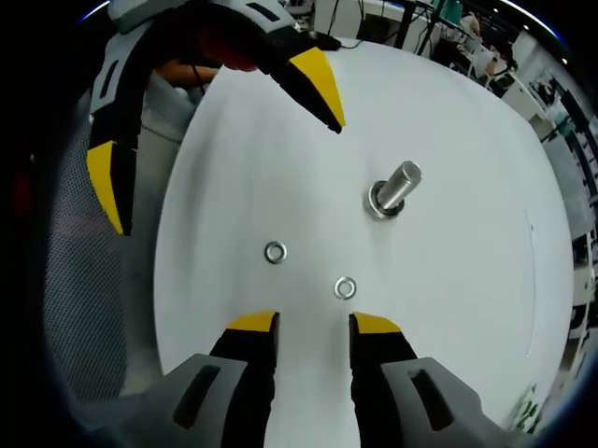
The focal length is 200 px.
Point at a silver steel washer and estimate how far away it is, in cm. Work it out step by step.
Location: (343, 282)
Endpoints: (345, 276), (345, 300)
Apparent size = 300 - 276 = 24 px
Actual size ≈ 2.0 cm
Depth = focal length · actual size / apparent size = 200 · 2.0 / 24 = 16.7 cm
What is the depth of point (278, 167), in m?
0.19
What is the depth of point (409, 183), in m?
0.12
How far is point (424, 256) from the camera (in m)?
0.17
